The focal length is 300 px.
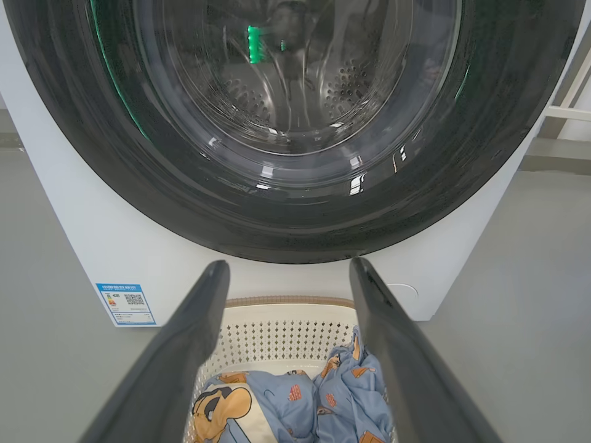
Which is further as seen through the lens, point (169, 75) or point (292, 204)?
point (292, 204)

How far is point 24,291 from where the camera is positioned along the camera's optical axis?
22.88 inches

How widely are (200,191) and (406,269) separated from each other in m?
0.33

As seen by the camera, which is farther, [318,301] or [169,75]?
[318,301]

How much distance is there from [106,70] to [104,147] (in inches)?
2.86

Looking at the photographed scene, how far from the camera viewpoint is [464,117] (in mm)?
298

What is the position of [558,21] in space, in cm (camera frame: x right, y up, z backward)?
(21.5, 16.3, -22.9)

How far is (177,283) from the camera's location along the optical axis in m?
0.45

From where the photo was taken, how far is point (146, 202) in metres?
0.34

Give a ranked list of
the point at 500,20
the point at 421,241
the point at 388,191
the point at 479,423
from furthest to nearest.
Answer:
the point at 421,241 → the point at 388,191 → the point at 500,20 → the point at 479,423

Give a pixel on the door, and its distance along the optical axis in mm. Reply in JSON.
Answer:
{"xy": [298, 202], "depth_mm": 360}

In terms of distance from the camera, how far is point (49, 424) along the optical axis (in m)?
0.41

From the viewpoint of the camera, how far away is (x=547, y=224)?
0.88 m

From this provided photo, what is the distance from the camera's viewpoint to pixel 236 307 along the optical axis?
1.460 ft

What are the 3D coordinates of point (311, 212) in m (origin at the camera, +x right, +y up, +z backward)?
(0.019, 0.010, -0.361)

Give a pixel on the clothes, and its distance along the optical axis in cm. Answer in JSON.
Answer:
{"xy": [304, 400], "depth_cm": 41.6}

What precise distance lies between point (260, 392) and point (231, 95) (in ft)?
1.26

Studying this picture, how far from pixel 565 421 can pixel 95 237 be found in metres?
0.74

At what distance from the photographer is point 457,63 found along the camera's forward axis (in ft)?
0.92
